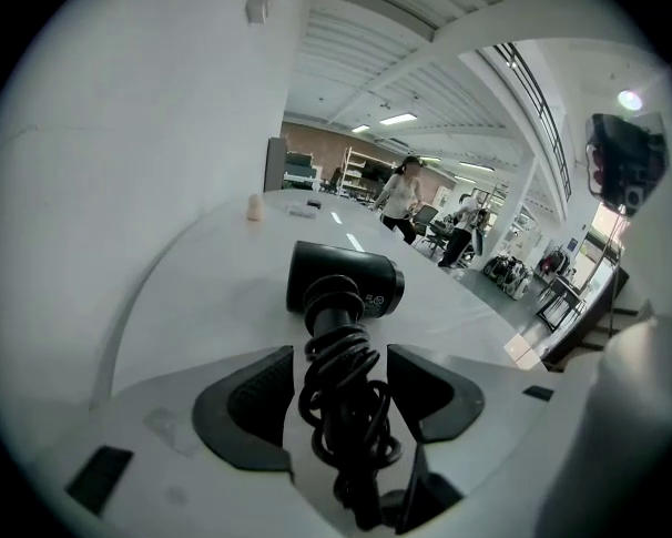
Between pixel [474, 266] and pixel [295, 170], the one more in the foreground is pixel [474, 266].
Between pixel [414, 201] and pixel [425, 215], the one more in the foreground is pixel [414, 201].
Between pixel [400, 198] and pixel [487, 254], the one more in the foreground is pixel [400, 198].
